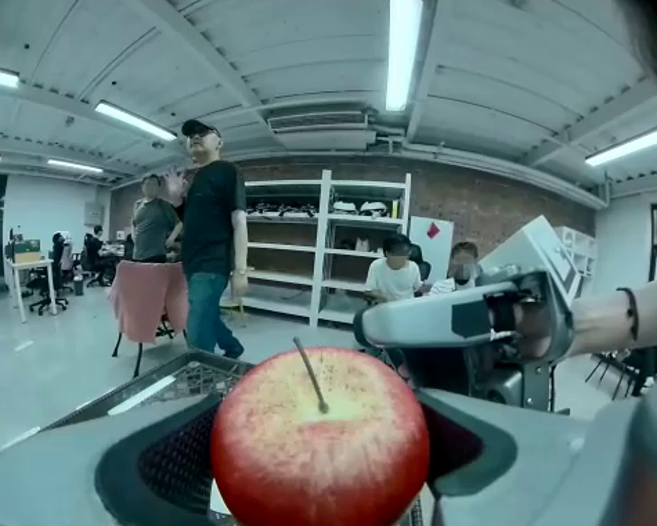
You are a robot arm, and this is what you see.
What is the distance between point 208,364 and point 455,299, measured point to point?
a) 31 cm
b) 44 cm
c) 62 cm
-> c
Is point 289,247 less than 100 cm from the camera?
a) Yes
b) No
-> b
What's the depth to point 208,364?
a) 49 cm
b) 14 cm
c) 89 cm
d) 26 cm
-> a
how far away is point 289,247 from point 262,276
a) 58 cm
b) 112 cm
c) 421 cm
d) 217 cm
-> a
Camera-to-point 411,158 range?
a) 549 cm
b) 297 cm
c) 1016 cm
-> b
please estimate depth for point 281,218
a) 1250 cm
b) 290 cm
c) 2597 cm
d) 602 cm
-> b
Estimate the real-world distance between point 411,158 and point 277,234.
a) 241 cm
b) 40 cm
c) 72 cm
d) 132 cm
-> a
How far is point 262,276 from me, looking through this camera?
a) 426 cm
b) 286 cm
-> b
